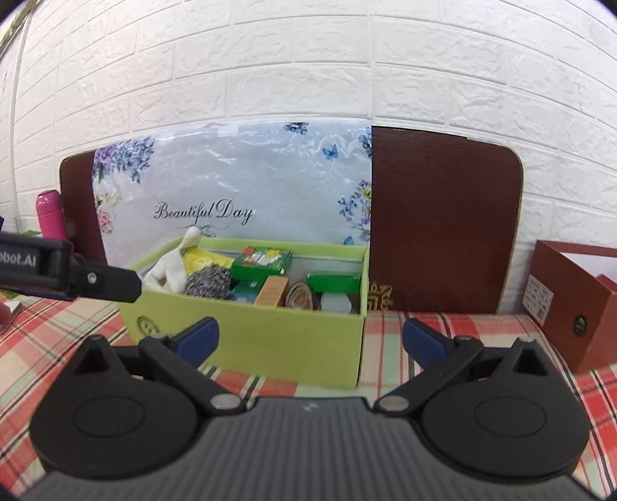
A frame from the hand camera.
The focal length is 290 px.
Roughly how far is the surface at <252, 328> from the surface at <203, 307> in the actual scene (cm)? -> 4.9 cm.
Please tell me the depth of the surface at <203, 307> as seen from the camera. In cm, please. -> 24.3 cm.
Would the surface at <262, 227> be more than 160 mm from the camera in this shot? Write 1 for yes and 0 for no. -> 1
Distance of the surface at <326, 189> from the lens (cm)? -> 35.0 cm.
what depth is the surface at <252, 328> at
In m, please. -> 0.240 m.
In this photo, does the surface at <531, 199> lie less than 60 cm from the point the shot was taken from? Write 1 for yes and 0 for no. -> 1
